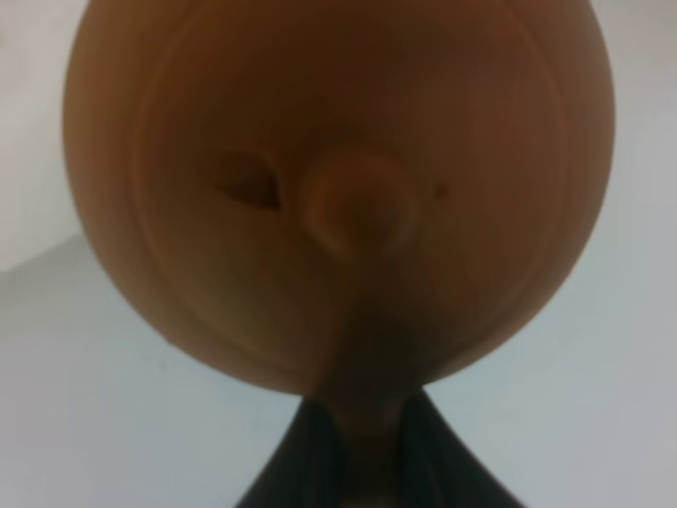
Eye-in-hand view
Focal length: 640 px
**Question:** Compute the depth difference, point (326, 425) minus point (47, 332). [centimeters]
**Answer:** -31.4

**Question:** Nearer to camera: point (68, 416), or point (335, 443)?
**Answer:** point (335, 443)

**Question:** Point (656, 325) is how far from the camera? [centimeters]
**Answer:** 35.3

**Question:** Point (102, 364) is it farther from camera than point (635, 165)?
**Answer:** Yes

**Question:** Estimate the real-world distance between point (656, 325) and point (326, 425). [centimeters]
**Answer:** 30.8

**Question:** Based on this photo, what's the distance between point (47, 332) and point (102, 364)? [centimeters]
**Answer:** 4.3

